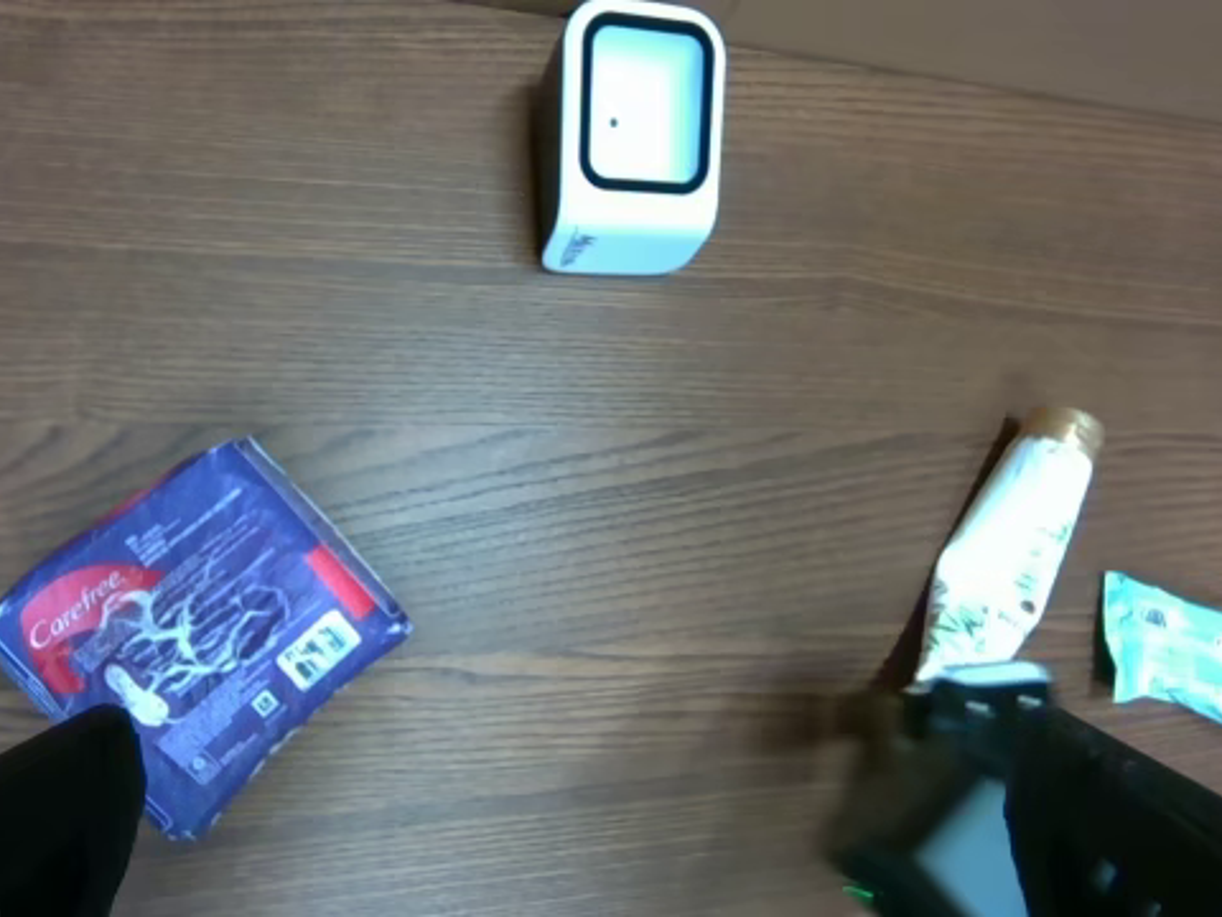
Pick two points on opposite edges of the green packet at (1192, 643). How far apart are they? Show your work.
Actual span ≈ 6.8 cm
Edges: (1176, 702), (1203, 606)
Span in the image = √((1203 − 1176)² + (702 − 606)²) = 100 px
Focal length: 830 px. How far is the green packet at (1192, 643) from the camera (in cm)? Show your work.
Depth = focal length × actual span ÷ span in the image = 830 × 6.8 ÷ 100 = 56.4 cm
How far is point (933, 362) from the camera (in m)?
0.550
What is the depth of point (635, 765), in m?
0.452
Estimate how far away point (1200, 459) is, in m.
0.611
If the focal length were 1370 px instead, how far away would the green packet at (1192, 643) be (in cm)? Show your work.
Depth = focal length × actual span ÷ span in the image = 1370 × 6.8 ÷ 100 = 93.2 cm
